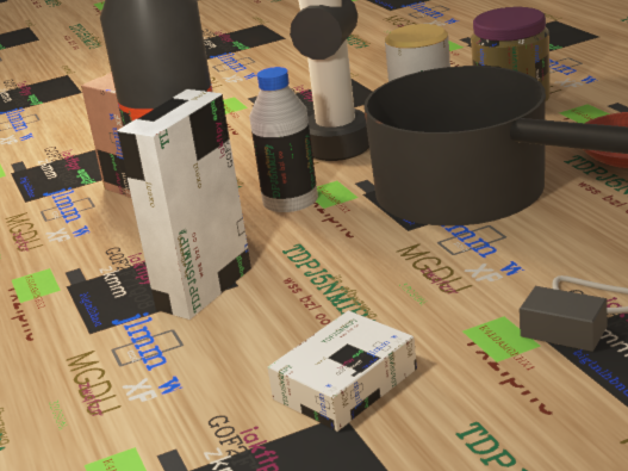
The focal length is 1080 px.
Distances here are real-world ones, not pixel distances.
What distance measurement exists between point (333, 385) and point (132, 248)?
0.35 meters

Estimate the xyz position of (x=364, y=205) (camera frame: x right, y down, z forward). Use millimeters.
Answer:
(49, -30, 1072)

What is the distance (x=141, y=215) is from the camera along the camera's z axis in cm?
89.2

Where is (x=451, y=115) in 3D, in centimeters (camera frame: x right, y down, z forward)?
(14.2, -12.6, 113.5)

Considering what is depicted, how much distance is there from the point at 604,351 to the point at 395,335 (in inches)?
6.12

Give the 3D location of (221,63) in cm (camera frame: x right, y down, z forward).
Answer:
(-13.1, -24.2, 150.8)

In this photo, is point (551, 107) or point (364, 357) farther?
point (551, 107)

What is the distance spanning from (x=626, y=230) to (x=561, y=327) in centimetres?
18.8

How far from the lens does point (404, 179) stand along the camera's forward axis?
1.01m

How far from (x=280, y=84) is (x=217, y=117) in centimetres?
14.3

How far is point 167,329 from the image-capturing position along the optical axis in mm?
912

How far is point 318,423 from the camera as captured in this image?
77.9cm

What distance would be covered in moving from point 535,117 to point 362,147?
0.23m

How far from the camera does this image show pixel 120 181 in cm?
115.1

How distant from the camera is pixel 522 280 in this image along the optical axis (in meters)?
0.92

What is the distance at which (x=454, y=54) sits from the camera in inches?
56.02

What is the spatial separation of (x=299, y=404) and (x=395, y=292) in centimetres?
17.4

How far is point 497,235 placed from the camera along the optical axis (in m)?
0.99

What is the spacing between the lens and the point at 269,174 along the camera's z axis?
3.489ft
